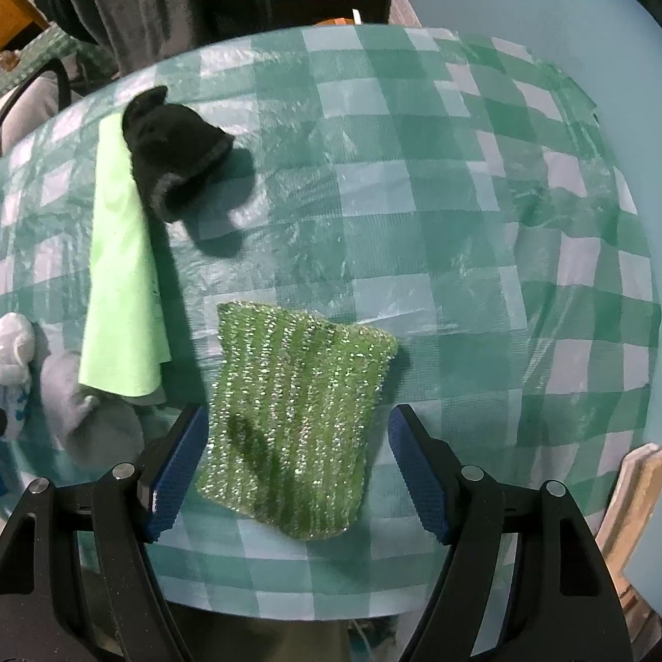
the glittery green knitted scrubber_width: 7.2 centimetres
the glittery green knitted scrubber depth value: 13.0 centimetres
